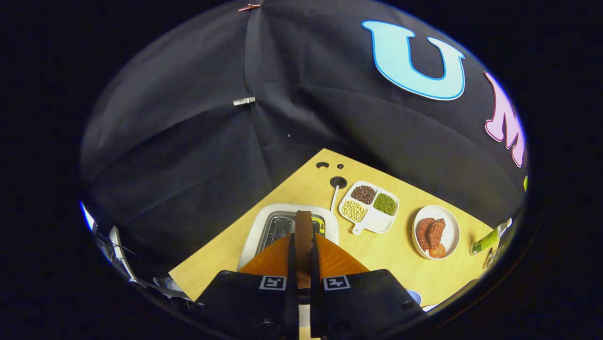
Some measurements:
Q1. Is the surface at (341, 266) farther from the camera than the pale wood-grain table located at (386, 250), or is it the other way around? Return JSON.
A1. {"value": "pale wood-grain table located at (386, 250)"}

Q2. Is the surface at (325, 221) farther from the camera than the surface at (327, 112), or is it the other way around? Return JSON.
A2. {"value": "surface at (327, 112)"}

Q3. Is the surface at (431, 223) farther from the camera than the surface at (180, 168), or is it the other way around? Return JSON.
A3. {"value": "surface at (180, 168)"}

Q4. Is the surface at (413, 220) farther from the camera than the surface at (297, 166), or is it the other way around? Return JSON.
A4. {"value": "surface at (297, 166)"}

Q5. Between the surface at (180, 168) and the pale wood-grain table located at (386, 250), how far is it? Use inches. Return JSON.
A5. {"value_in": 31.6}

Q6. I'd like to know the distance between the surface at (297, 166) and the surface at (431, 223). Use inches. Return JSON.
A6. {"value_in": 27.0}

